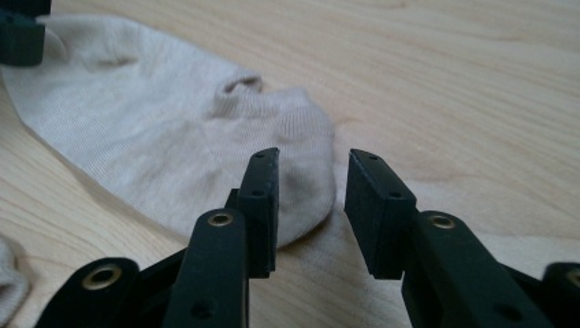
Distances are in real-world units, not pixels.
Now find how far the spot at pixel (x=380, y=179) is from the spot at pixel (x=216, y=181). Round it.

About 6 centimeters.

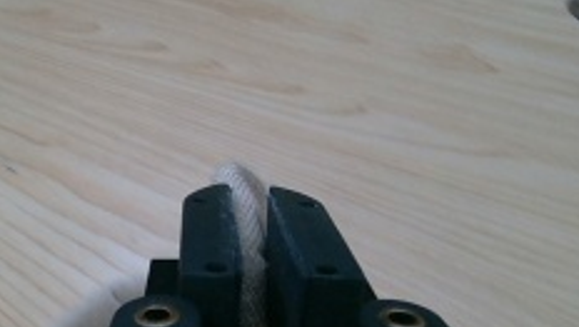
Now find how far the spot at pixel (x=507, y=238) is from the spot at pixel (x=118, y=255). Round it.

About 15 centimeters.

